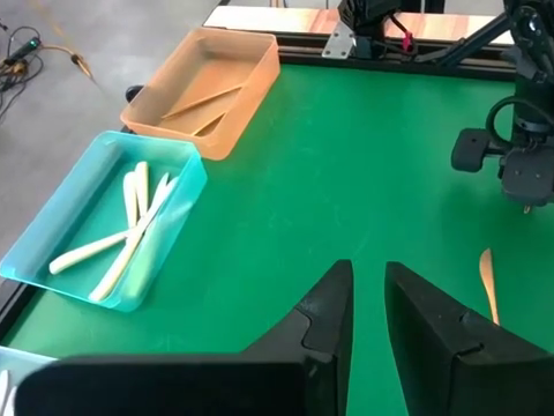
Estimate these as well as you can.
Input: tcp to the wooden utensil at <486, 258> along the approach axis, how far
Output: approx. 32.3 cm
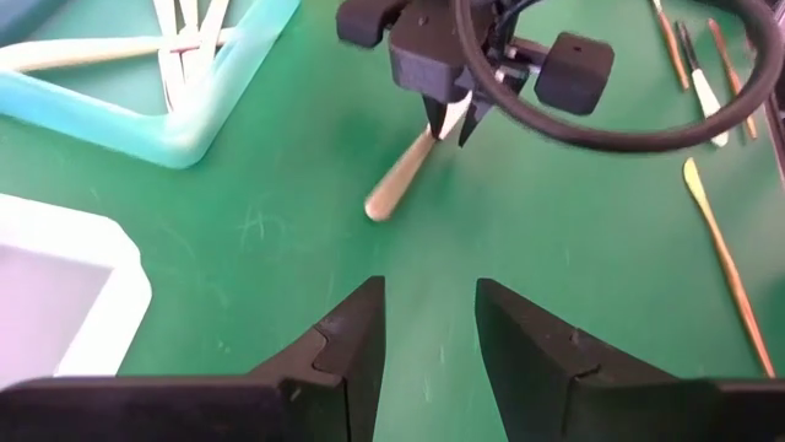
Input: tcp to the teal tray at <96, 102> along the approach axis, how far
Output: approx. 14.2 cm
